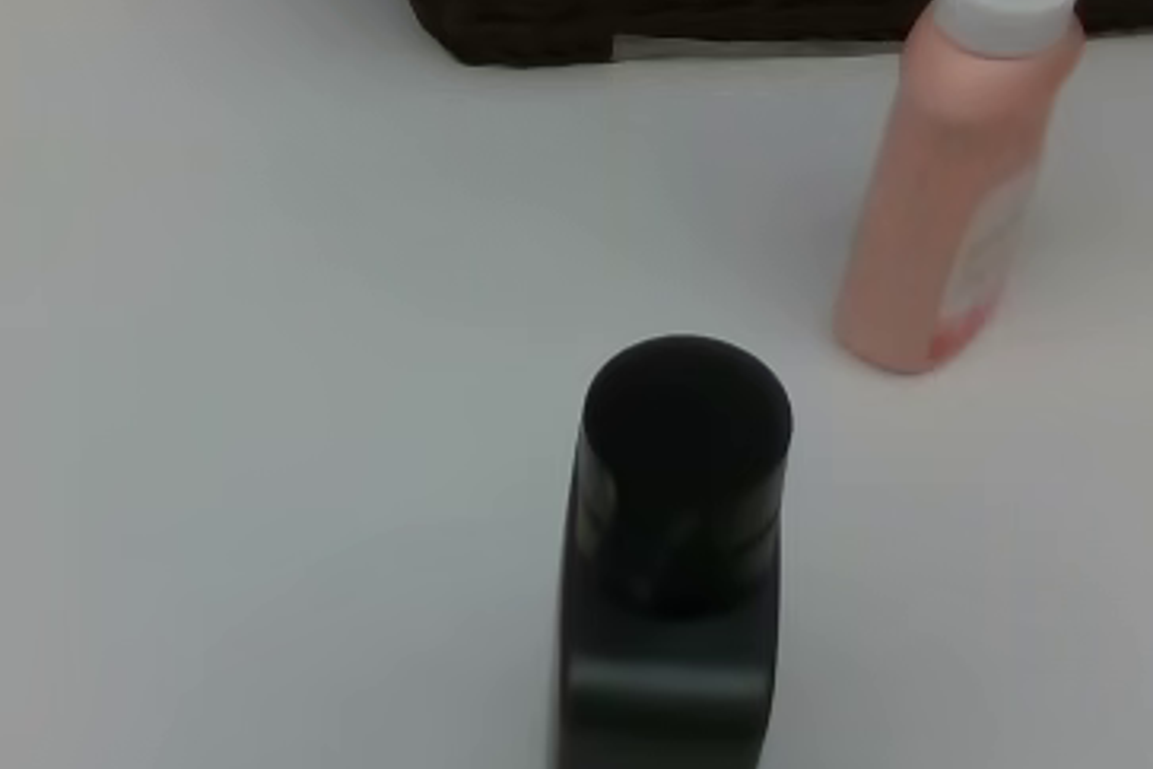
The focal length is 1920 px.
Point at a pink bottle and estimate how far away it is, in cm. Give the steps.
Location: (986, 61)
Edges: (889, 124), (1034, 172)
Size in pixels = sqrt((1034 - 889)^2 + (172 - 124)^2) = 153 px
Actual size: about 3.2 cm
Depth = focal length * actual size / size in pixels = 1920 * 3.2 / 153 = 40.2 cm
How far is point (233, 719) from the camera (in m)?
0.411
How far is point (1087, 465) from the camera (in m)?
0.454
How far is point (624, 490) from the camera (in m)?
0.278
